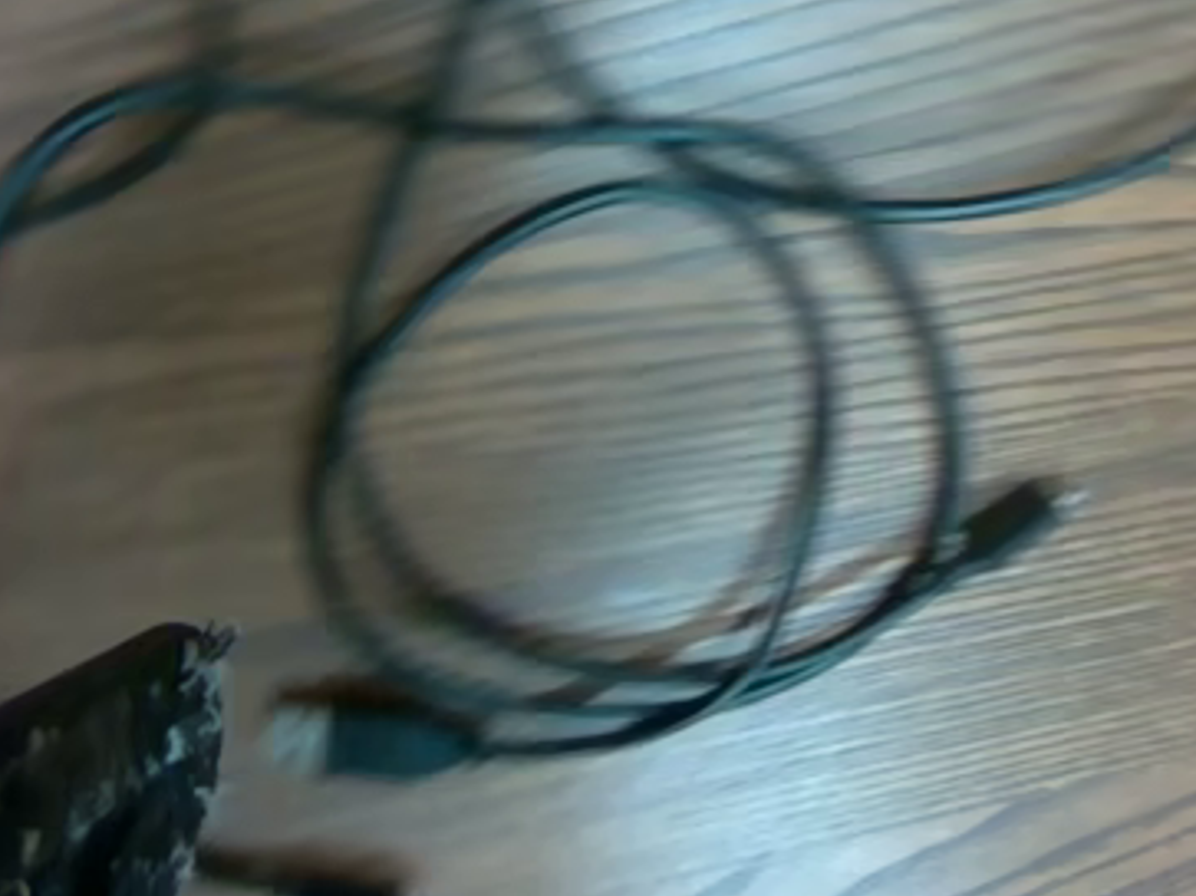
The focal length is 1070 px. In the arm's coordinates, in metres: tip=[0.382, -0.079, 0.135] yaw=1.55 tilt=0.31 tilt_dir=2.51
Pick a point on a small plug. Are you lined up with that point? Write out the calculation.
Small plug: pixel (1029, 508)
Spot straight below the gripper: (629, 341)
Offset right in the picture ≈ 0.097 m
Offset up in the picture ≈ -0.045 m
Picture right, in the arm's axes = (cos(yaw), sin(yaw)) = (cos(1.55), sin(1.55)) = (0.021, 1.000)
Picture up, in the arm's axes = (-sin(yaw), cos(yaw)) = (-1.000, 0.021)
Move = offset right × picture right + offset up × picture up = 0.097 × (0.021, 1.000) + (-0.045) × (-1.000, 0.021) = (0.047, 0.096) m
New position = tip + move = (0.382, -0.079) + (0.047, 0.096) = (0.429, 0.017) m
Length of the move = √(0.047² + 0.096²) = 0.107 m
Lined up (within 0.02 m)? 0.107 ≥ 0.02, so no
